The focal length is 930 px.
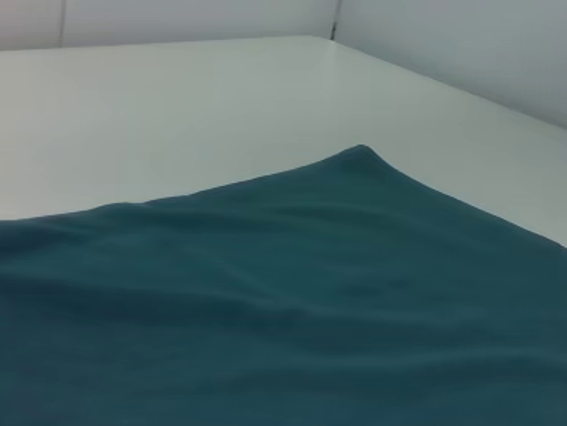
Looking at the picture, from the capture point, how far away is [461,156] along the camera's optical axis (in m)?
0.812

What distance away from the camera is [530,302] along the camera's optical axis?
0.552 m

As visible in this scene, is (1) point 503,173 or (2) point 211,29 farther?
(2) point 211,29

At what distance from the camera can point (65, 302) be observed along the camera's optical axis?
1.479 feet

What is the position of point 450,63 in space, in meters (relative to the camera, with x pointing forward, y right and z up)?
(1.058, 0.192, 0.171)

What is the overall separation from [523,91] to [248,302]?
0.610 metres

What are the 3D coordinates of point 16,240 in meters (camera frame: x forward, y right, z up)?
(0.499, -0.140, -0.014)

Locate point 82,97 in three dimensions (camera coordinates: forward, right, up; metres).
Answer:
(0.771, -0.165, 0.095)

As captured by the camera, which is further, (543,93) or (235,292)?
(543,93)

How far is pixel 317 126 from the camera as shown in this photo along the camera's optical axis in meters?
0.812

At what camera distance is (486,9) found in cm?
101.3

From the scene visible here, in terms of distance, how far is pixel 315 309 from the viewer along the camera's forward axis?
488 mm

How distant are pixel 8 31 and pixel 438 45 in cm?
47.5

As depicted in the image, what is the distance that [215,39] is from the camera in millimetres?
1060

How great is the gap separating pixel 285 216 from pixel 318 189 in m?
0.064

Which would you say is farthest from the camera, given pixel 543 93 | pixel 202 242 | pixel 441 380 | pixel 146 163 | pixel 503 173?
pixel 543 93

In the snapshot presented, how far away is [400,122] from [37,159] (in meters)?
0.373

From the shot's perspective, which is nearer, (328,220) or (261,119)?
(328,220)

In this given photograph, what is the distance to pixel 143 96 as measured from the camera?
80.6 centimetres

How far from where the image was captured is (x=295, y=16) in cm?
113.2

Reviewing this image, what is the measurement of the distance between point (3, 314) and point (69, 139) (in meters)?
0.264

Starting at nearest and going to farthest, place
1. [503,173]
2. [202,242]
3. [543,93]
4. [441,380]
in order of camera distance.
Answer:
[441,380] < [202,242] < [503,173] < [543,93]

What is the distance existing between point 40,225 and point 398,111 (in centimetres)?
47.5
